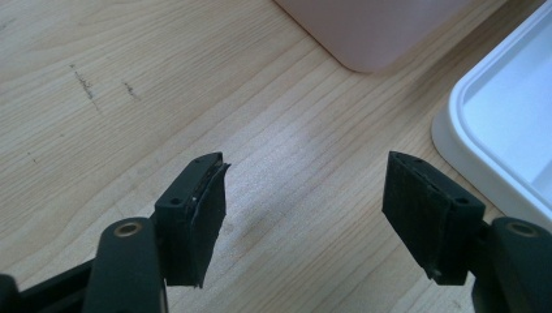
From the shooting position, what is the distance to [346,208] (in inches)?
5.87

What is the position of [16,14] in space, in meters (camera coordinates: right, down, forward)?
(-0.170, -0.093, 0.184)

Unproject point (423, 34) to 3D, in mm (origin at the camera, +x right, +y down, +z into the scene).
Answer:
(85, -70, 161)

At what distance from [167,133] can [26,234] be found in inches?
3.38

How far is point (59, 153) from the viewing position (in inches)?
6.16

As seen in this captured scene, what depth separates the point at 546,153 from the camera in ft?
0.521

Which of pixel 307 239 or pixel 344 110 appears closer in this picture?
pixel 307 239

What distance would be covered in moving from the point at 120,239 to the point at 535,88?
230 millimetres

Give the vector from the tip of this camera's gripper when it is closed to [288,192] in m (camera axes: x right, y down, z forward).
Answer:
(-0.003, 0.012, 0.038)

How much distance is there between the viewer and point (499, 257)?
2.31 inches

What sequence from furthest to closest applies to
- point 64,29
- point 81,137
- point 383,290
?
point 64,29 → point 81,137 → point 383,290

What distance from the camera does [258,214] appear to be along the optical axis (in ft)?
0.484

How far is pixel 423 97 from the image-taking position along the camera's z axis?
0.555 feet

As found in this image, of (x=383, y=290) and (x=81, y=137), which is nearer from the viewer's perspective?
(x=383, y=290)

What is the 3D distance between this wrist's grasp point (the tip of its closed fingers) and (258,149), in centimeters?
5.0

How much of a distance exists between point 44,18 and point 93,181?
120mm

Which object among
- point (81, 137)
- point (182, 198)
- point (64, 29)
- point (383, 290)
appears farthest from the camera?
point (64, 29)

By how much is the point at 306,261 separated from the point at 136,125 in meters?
0.120

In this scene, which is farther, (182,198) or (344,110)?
(344,110)

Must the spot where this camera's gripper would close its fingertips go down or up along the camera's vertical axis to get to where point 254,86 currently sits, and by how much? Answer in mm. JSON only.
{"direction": "up", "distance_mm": 49}

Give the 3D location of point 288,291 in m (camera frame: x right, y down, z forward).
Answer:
(0.006, 0.065, 0.137)

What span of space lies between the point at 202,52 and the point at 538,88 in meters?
0.208

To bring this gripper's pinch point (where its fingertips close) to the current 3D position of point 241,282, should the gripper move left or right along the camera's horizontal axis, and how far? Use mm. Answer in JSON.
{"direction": "left", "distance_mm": 27}

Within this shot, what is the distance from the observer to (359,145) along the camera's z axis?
0.159m

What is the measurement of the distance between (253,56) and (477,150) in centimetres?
13.1

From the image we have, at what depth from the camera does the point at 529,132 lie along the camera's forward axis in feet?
0.533

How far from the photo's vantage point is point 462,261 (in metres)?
0.071
